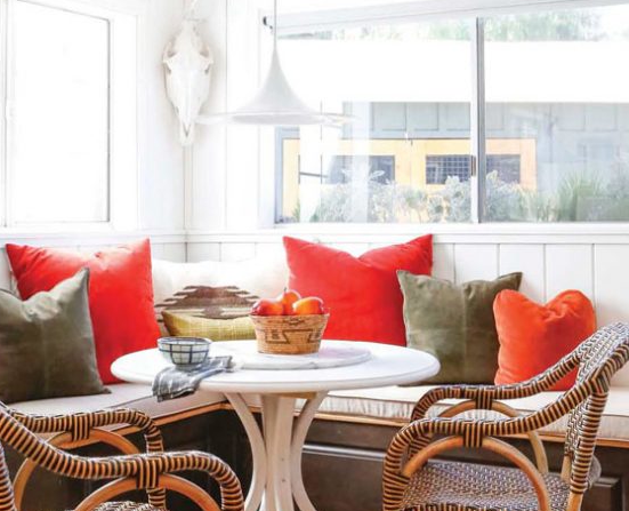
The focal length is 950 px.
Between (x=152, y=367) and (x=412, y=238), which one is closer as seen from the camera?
(x=152, y=367)

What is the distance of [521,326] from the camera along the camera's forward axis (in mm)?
3368

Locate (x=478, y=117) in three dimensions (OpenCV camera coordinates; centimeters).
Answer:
(68, -57, 392)

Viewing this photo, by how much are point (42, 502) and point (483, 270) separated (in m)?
1.88

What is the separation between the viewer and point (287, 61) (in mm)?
4365

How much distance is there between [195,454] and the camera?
6.45 feet

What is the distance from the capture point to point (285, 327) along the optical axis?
2.57 meters

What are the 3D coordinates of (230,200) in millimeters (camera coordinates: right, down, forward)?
(-389, -253, 4384)

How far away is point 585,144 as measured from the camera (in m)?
3.73

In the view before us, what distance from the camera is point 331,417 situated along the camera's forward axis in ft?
11.0

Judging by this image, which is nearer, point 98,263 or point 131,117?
point 98,263

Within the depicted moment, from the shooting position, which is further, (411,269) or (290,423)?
(411,269)

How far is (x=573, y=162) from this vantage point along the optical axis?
375 centimetres

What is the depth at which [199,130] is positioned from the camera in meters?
4.45

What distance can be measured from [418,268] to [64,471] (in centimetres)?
217

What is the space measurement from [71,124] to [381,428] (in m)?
1.87

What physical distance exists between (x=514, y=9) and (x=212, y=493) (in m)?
2.24

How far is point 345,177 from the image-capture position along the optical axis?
167 inches

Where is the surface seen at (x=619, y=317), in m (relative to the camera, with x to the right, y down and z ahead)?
(1.14, 0.23, 3.55)

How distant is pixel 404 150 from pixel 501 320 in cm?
100

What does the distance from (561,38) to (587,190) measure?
0.62 m

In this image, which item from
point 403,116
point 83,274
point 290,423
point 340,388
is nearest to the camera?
point 340,388

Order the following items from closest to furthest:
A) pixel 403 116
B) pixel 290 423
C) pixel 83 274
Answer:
1. pixel 290 423
2. pixel 83 274
3. pixel 403 116
